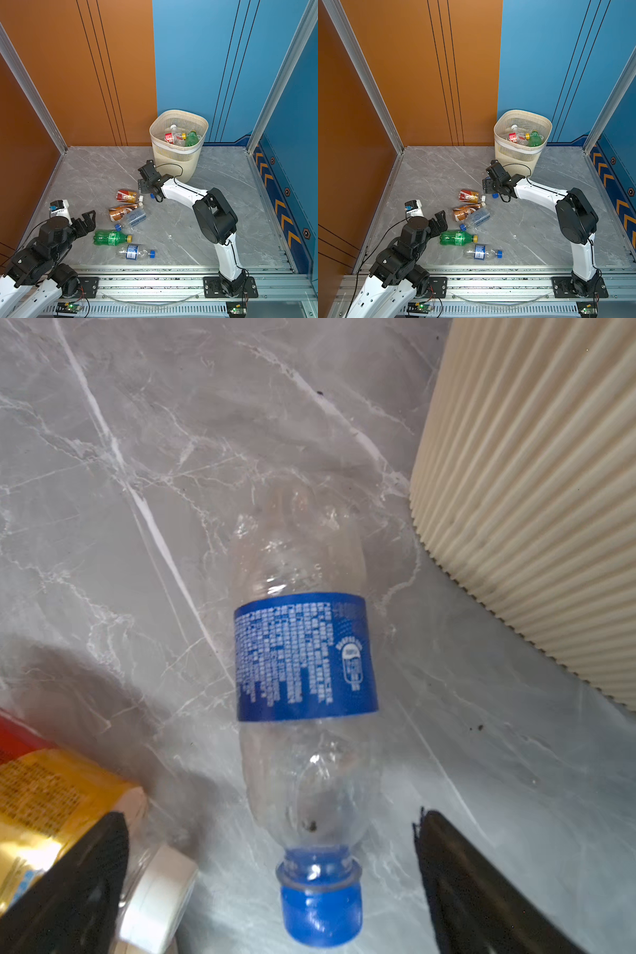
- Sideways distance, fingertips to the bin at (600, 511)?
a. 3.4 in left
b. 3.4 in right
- b. 3.4 in right
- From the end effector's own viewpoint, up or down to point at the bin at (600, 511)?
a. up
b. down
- a. up
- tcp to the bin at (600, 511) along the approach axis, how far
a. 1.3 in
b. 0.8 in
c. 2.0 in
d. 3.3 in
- a. 1.3 in
